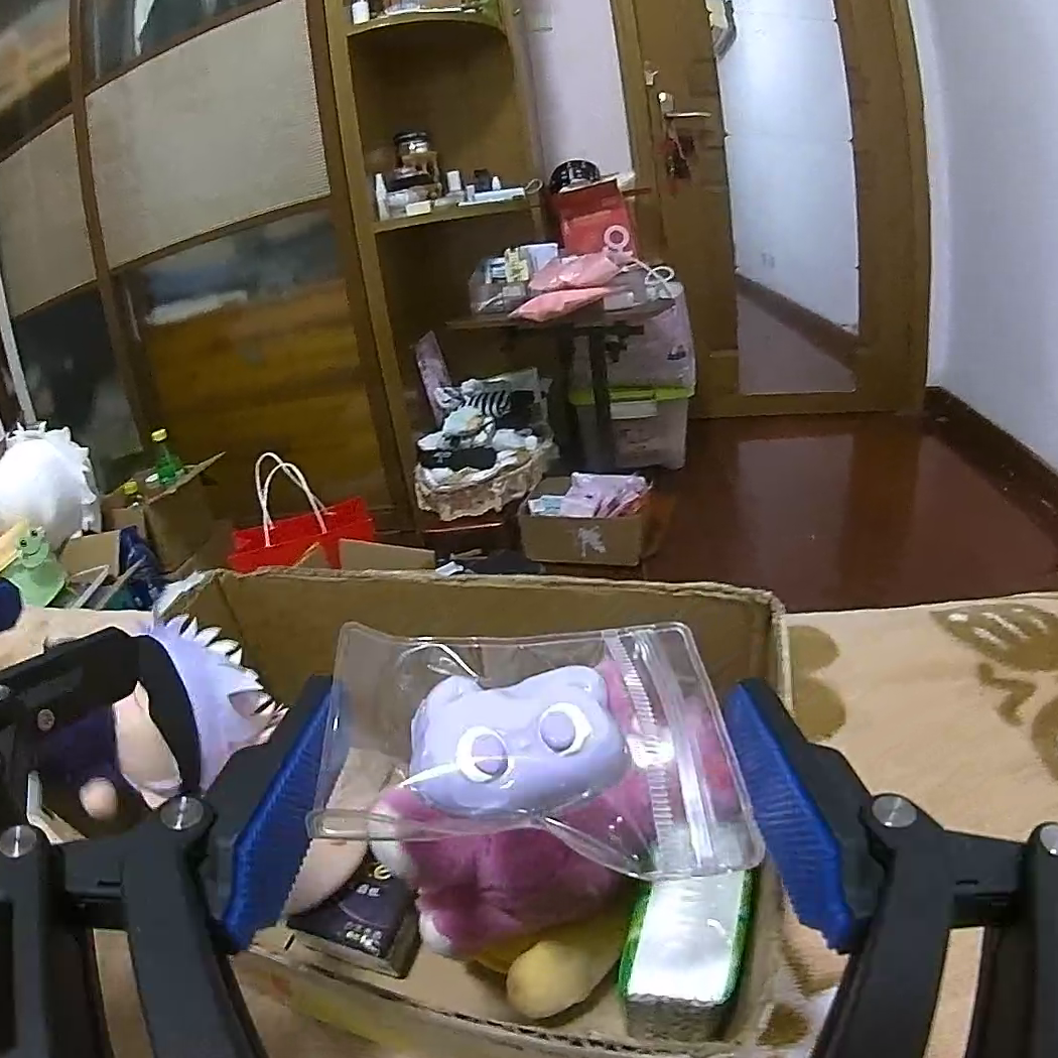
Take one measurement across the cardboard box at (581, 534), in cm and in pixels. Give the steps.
Physical size ≈ 23.9 cm
Endpoints: (520, 535), (646, 533)
Apparent size = √((646 − 520)² + (535 − 533)²) = 126 px
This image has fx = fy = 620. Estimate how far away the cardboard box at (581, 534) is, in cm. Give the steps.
Depth = focal length × physical size / apparent size = 620 × 23.9 / 126 = 117.6 cm
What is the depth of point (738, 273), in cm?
166.7
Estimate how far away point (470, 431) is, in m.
1.233
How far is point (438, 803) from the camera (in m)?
0.094
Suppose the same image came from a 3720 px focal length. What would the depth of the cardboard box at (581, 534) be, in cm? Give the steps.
Depth = focal length × physical size / apparent size = 3720 × 23.9 / 126 = 705.6 cm
